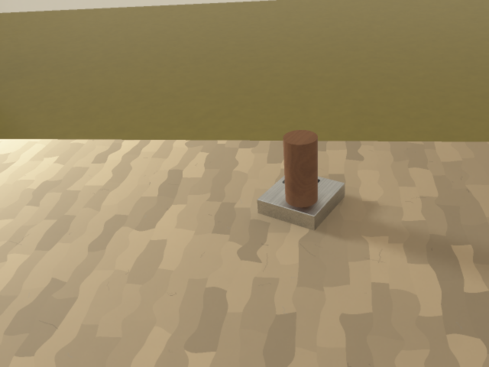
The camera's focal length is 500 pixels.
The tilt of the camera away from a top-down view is 60°.
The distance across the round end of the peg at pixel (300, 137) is 3.3 centimeters.
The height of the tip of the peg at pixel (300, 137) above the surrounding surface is 6.8 centimeters.
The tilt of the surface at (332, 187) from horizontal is 0°.
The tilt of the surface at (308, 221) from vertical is 0°.
